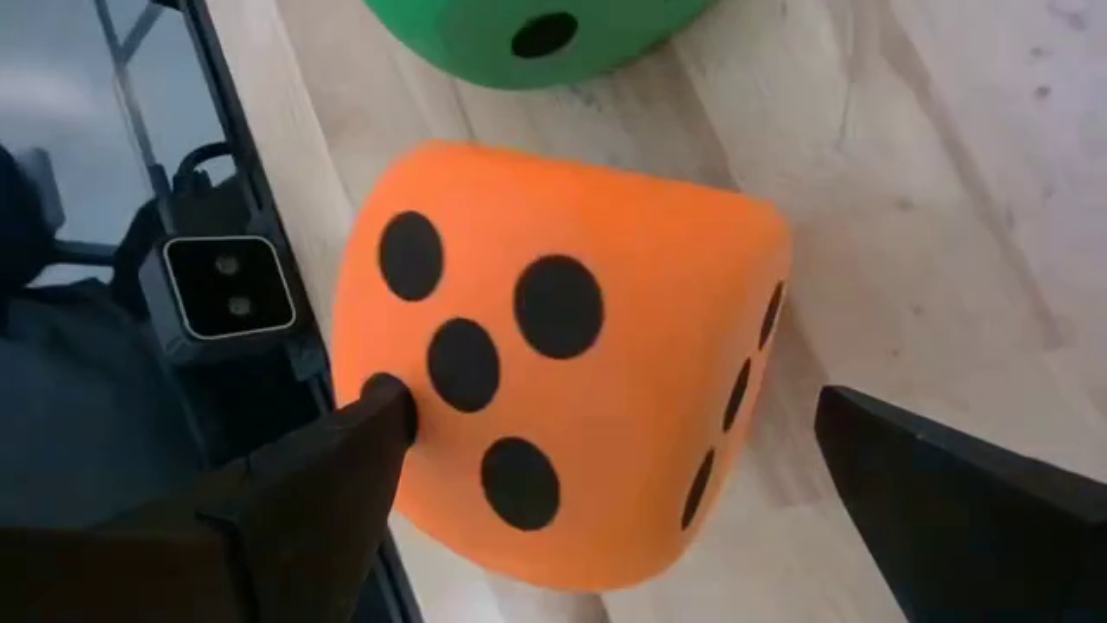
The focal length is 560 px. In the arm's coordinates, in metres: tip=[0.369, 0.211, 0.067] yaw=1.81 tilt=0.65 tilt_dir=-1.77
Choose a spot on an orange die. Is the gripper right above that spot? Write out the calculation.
Orange die: pixel (554, 362)
Going straight down, the gripper lands at: (608, 410)
Error right in the image ≈ 0.000 m
Error up in the image ≈ 0.012 m
Image right, in the arm's axes = (cos(yaw), sin(yaw)) = (cos(1.81), sin(1.81)) = (-0.237, 0.972)
Image up, in the arm's axes = (-sin(yaw), cos(yaw)) = (-0.972, -0.237)
Move = error right × image right + error up × image up = 0.000 × (-0.237, 0.972) + 0.012 × (-0.972, -0.237) = (-0.012, -0.003) m
Target = tip + move = (0.369, 0.211) + (-0.012, -0.003) = (0.357, 0.208) m
Length of the move = √((-0.012)² + (-0.003)²) = 0.012 m
Lined up (within 0.02 m)? 0.012 < 0.02, so yes
